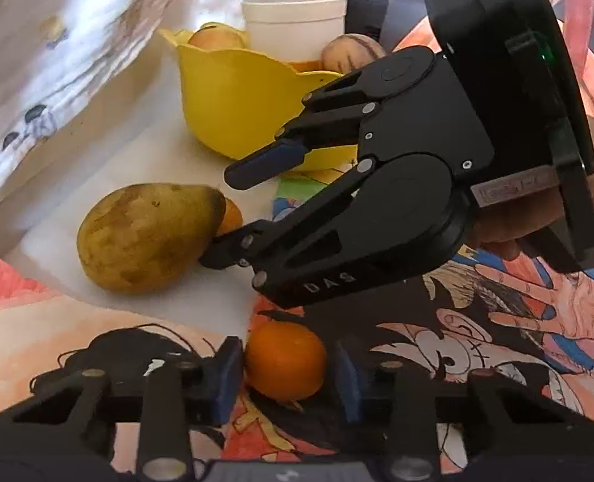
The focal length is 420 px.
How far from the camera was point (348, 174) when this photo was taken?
169 millimetres

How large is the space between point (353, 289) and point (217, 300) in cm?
8.3

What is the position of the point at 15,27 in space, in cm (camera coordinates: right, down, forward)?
(-11.9, -9.2, 13.3)

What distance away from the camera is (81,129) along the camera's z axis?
254 millimetres

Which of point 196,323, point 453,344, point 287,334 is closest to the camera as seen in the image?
point 287,334

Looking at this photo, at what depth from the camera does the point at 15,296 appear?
6.47 inches

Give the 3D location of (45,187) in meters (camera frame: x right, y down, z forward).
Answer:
(-0.156, -0.034, 0.227)

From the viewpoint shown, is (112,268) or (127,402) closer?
(127,402)

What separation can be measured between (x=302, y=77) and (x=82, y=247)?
0.17 metres

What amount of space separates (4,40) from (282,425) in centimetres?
19.4

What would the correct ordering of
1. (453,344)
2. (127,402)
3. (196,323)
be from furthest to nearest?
1. (453,344)
2. (196,323)
3. (127,402)

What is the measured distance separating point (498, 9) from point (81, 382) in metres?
0.13

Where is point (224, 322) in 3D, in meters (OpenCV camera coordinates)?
(-0.034, 0.038, 0.192)

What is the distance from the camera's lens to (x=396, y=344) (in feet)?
0.66

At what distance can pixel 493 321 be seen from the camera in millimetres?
233

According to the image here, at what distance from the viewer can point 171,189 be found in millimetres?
188

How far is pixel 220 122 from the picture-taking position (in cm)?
30.5

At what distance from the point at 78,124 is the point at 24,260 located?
0.11 metres

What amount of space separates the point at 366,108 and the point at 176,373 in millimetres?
145

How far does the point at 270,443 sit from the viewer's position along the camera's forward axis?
14.3 cm

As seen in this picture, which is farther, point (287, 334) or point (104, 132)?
point (104, 132)

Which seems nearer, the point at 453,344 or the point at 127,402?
the point at 127,402

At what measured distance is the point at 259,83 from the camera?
272 mm
